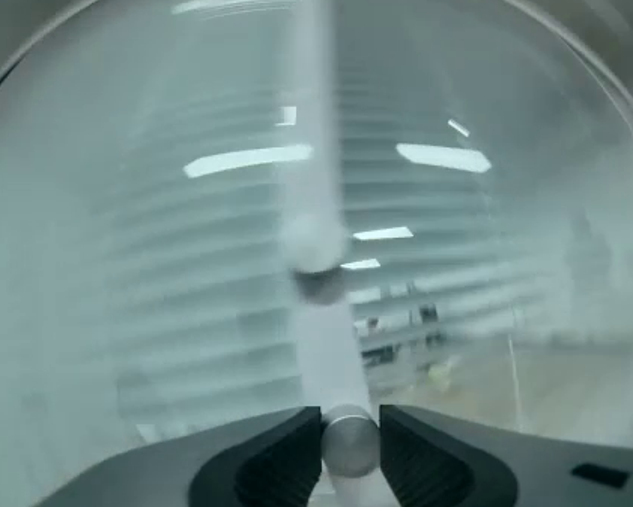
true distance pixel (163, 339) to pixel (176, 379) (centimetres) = 3
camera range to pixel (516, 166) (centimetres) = 20
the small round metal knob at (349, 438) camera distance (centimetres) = 9
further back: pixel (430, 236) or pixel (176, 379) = pixel (430, 236)
